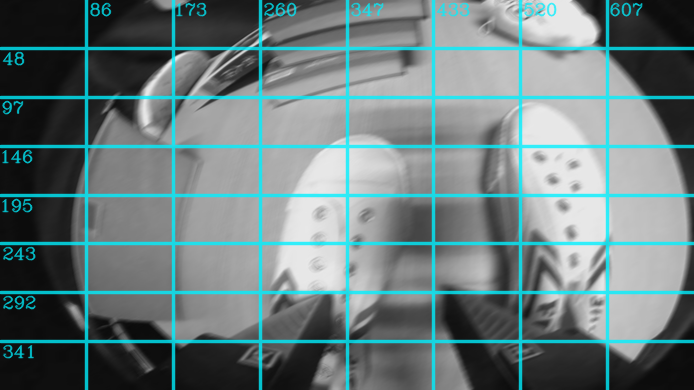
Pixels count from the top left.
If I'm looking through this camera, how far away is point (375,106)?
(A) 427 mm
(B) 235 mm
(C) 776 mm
B
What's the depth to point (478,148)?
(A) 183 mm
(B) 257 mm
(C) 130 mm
A
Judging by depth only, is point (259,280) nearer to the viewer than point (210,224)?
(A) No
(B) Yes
B
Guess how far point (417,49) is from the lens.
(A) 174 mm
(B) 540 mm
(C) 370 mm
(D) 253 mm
D
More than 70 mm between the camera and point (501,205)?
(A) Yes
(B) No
A
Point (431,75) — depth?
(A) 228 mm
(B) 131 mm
A
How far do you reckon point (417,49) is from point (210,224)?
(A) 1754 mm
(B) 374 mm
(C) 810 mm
B
